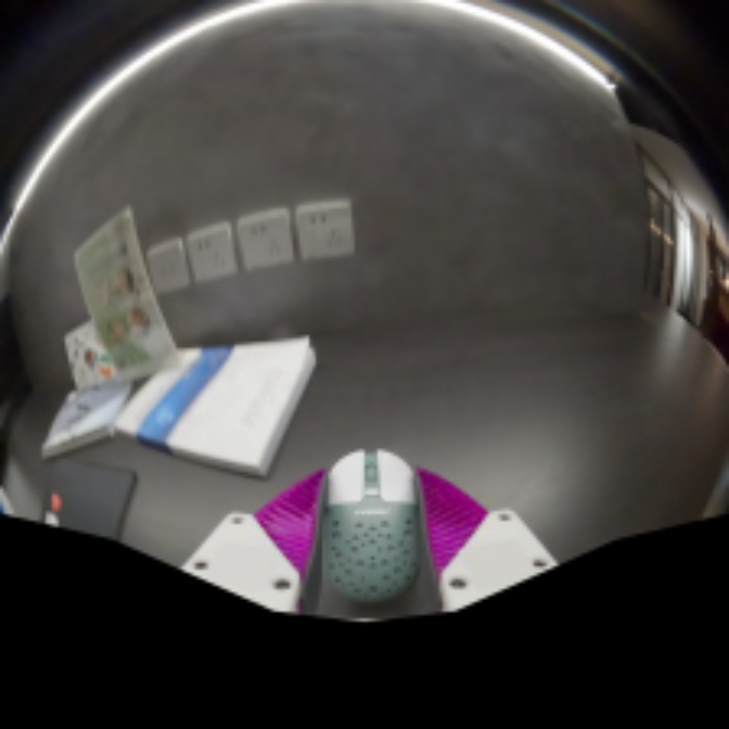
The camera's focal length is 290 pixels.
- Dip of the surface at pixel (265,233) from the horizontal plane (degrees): 89
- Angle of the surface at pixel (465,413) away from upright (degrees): 90
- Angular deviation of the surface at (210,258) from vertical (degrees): 0
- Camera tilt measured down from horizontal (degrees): 34
